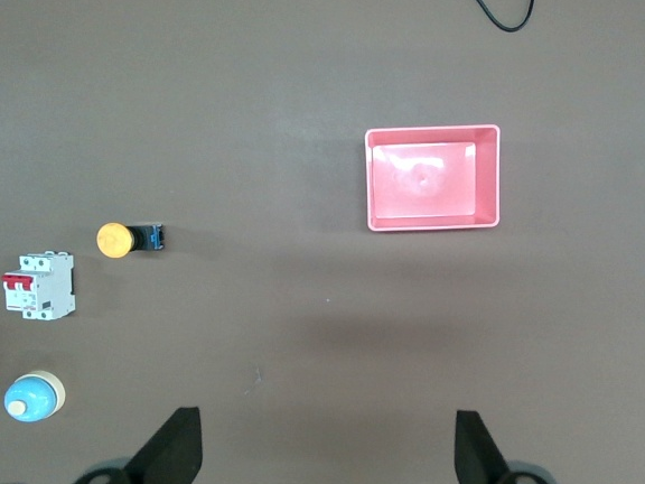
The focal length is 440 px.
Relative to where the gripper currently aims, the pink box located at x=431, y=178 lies 0.10 m to the right and 0.12 m up.
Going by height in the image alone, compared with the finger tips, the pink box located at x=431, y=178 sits higher.
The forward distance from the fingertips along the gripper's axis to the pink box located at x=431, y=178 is 0.39 m.
